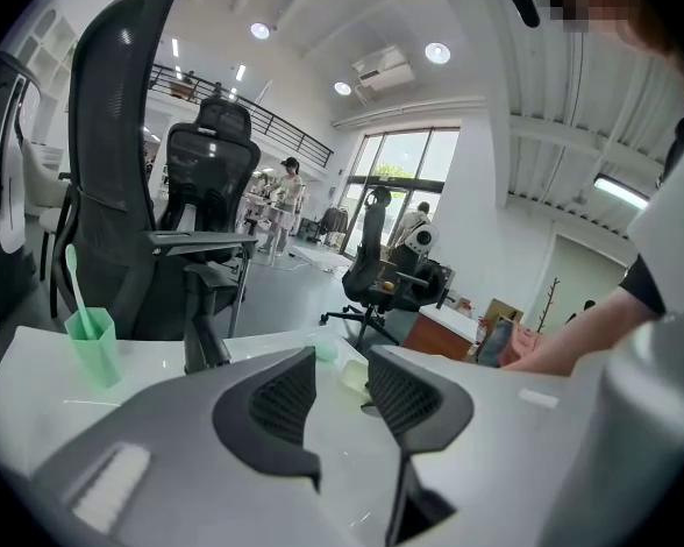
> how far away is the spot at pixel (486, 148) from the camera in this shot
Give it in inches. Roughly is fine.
102 inches
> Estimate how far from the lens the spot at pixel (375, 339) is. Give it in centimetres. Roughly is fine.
154 centimetres
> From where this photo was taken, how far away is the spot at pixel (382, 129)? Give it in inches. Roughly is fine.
183 inches
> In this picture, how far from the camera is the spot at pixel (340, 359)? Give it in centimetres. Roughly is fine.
40 centimetres
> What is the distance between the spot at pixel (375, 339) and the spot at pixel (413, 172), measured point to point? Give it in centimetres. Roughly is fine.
450 centimetres
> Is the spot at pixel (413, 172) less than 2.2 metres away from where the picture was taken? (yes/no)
no
